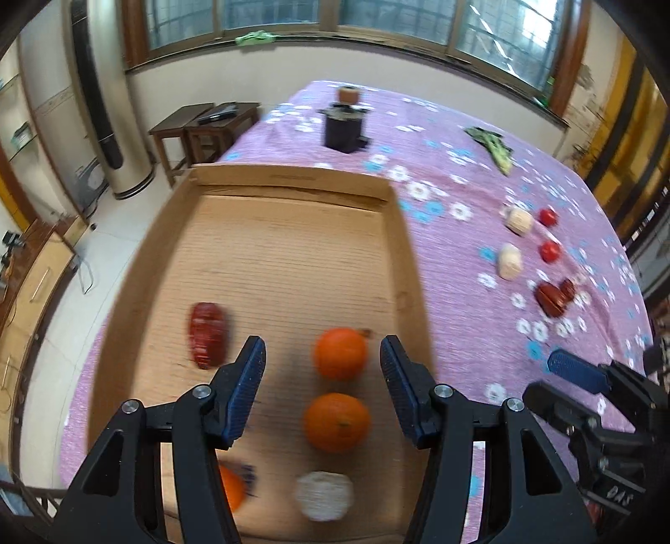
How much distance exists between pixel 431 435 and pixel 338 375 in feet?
0.294

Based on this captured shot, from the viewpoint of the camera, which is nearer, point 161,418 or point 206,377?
point 161,418

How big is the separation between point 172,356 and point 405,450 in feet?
0.560

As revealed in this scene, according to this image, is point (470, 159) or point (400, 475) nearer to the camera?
point (400, 475)

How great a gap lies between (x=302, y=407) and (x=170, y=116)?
163.5cm

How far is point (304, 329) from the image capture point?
178mm

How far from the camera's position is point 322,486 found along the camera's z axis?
0.103 m

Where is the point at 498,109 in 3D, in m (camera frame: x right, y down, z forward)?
(0.899, -0.845, 0.885)

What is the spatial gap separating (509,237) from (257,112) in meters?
1.404

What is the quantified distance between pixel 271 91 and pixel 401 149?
1.177 m

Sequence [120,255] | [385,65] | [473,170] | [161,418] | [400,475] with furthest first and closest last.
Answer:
[120,255] > [385,65] > [473,170] > [400,475] > [161,418]

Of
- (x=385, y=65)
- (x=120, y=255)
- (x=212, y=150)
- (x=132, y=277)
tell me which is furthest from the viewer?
(x=212, y=150)

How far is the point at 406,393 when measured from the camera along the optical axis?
78 millimetres

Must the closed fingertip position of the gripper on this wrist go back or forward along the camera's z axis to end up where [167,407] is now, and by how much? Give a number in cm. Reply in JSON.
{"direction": "back", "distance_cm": 6.1}

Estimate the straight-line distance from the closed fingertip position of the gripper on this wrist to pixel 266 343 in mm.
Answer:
55

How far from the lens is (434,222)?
0.857ft

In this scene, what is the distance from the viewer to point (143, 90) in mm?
1093

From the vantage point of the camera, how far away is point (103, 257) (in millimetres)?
1099

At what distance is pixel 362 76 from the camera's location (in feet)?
3.215

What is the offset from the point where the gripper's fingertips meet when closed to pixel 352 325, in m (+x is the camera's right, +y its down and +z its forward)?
(0.022, 0.002, 0.054)

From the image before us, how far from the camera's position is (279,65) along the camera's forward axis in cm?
98.7

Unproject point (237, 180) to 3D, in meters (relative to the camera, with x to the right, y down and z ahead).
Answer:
(-0.084, -0.093, 0.233)

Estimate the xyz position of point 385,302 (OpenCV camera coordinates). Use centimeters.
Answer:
(5.0, 2.2, 20.0)

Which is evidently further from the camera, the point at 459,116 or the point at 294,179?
the point at 459,116

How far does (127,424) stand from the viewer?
0.171 ft

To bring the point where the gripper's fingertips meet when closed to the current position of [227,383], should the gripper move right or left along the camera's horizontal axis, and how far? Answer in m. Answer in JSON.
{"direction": "left", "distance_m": 0.033}

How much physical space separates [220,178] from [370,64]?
1188 millimetres
